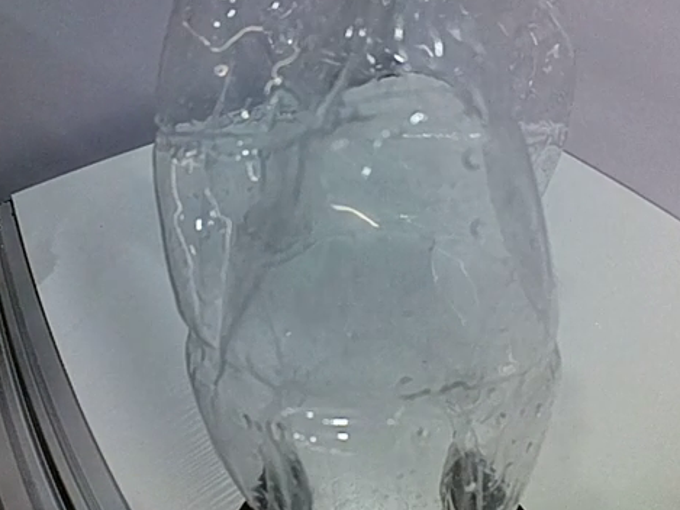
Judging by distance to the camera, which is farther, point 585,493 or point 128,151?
point 128,151

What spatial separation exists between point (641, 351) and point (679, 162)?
311mm

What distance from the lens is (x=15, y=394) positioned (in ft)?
1.106

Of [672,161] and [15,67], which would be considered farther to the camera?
[672,161]

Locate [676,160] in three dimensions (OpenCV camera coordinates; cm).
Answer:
(44.4, -11.9, 54.7)

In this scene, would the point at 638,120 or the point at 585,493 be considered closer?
the point at 585,493

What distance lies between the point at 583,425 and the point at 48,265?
509 mm

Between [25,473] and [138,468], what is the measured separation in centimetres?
8.9

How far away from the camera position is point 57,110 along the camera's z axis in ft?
1.807

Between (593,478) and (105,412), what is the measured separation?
1.193 ft

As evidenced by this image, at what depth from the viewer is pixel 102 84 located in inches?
22.40

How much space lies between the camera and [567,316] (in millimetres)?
429

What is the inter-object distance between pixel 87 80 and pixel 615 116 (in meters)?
0.702

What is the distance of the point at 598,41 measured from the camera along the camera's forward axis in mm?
560

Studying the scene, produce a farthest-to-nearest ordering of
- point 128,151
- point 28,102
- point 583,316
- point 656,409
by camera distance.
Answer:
point 128,151 > point 28,102 > point 583,316 > point 656,409

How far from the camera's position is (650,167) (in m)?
0.583

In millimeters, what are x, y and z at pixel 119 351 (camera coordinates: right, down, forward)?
(-182, 82, 382)

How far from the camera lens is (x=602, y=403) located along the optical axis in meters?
0.355

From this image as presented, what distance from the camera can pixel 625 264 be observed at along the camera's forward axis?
18.98 inches

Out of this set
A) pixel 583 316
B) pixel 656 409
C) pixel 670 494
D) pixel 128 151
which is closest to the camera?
pixel 670 494

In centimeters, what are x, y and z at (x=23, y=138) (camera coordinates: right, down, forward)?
(-40.6, -14.3, 53.8)

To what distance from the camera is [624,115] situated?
1.900 ft

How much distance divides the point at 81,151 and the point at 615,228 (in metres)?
0.690
